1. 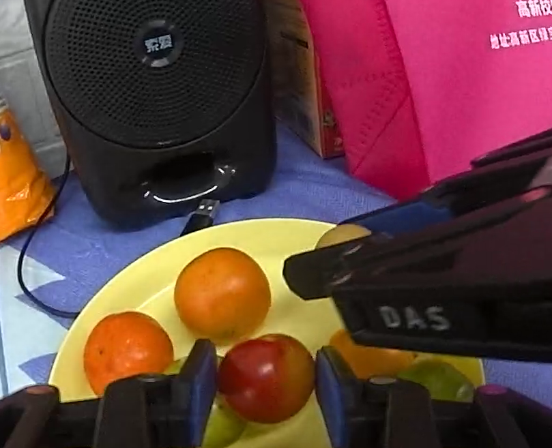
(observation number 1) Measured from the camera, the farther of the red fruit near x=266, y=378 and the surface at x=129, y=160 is the surface at x=129, y=160.
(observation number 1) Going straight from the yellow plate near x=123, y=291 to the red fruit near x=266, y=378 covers 129 mm.
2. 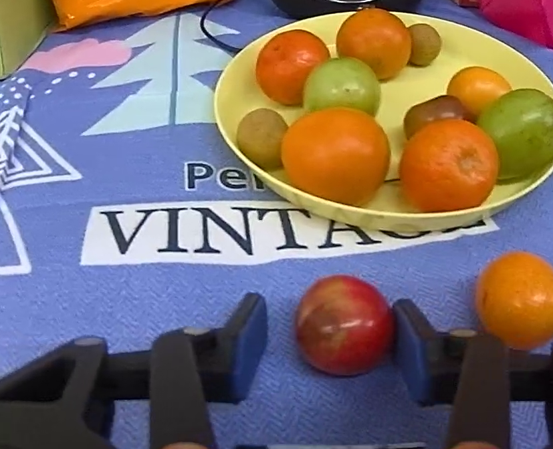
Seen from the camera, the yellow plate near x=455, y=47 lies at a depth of 292 mm.
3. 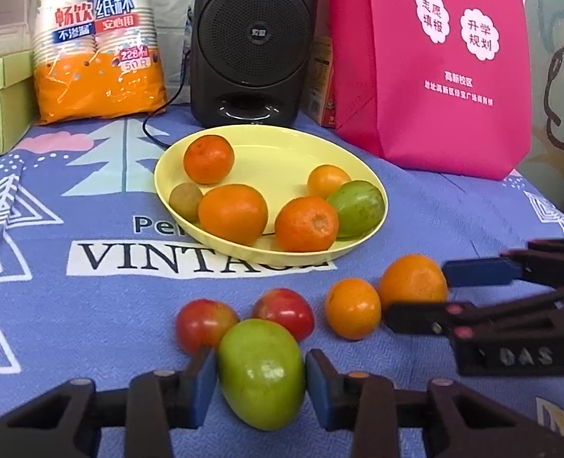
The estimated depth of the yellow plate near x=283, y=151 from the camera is 372 mm.
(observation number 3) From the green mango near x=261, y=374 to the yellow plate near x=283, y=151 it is 273 mm.
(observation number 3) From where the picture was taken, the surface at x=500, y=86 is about 436 mm away.
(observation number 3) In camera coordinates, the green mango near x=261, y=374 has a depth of 132 mm.
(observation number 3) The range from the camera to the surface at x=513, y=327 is 133 mm.
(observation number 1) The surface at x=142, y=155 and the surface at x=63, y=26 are 86 mm apart.
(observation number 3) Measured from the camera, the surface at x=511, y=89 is 441 mm away.
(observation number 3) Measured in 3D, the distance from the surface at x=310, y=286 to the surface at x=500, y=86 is 416 mm.
